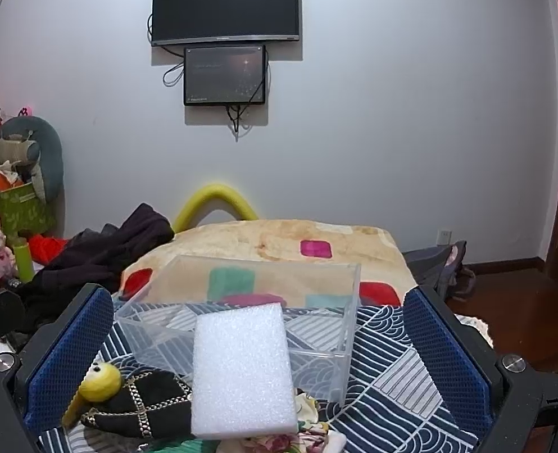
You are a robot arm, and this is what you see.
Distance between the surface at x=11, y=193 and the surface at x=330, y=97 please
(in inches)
about 64.8 inches
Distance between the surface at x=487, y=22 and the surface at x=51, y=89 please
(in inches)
about 99.1 inches
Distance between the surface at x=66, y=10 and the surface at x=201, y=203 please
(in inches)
about 54.3 inches
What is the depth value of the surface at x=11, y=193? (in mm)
about 1310 millimeters
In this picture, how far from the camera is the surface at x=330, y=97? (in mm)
about 1604 millimeters
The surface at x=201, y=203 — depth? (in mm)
about 1734 millimeters
